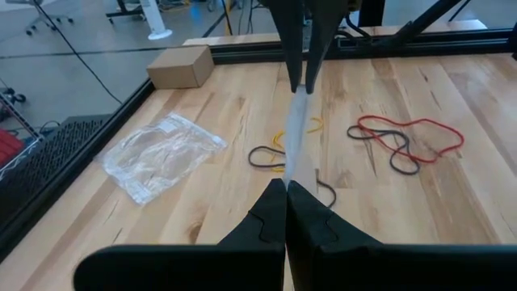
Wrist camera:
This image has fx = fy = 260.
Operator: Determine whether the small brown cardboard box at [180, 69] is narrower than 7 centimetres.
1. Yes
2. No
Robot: 2
